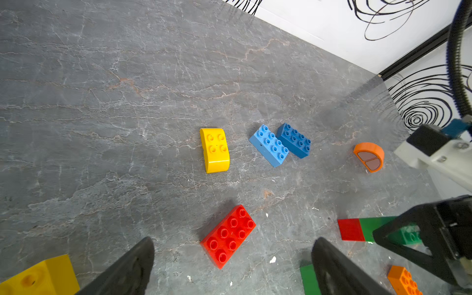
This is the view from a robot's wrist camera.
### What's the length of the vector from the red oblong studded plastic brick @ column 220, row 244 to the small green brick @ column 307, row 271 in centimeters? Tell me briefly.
roughly 13.4 centimeters

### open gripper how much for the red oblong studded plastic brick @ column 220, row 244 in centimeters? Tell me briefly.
Somewhere near 3.5 centimeters.

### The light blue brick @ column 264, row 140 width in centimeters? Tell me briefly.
3.5 centimeters, roughly.

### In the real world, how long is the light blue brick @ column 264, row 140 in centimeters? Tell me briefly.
6.2 centimeters or so.

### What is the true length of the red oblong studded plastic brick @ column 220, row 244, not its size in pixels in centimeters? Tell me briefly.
I'd put the red oblong studded plastic brick @ column 220, row 244 at 6.4 centimeters.

